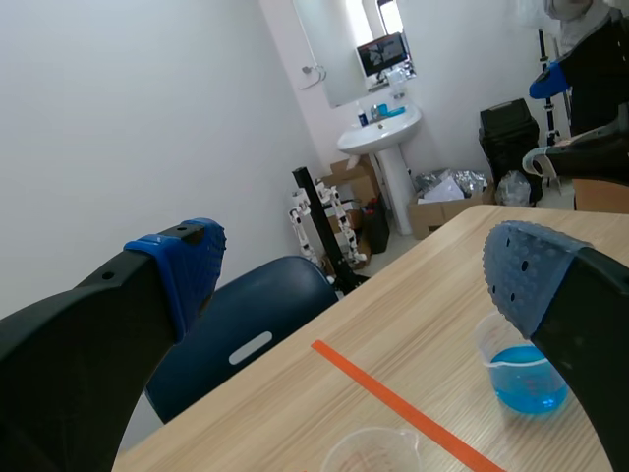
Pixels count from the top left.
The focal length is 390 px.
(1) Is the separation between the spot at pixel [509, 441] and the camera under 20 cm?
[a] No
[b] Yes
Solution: [a]
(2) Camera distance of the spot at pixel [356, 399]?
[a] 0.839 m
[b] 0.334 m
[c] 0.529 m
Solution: [c]
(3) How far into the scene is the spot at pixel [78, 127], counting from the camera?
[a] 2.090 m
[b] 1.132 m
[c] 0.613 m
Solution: [b]
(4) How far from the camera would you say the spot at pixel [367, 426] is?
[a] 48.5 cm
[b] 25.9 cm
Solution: [a]
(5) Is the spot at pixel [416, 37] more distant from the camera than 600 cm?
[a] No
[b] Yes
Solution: [a]
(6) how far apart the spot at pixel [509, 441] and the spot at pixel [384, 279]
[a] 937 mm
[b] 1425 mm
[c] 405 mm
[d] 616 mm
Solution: [c]
